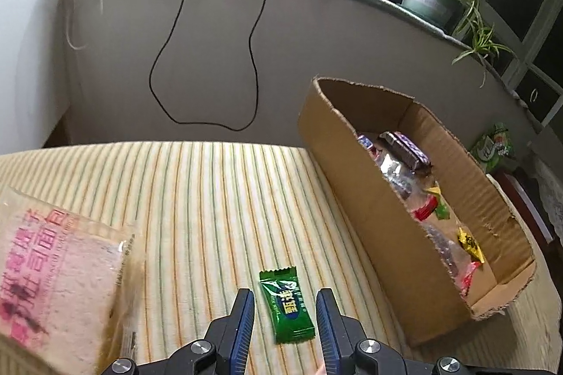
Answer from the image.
1. Direction in the image for moving the green candy to the striped cloth near 203,208? Answer up or down.
up
2. To bring the cardboard box near 347,182 to the striped cloth near 203,208, should the robot move it toward the left or the right side of the image?
left
3. Which horizontal direction in the frame leads the green candy to the striped cloth near 203,208?
left
4. Up or down in the image: which way must the green candy move to reach the cardboard box near 347,182?
up
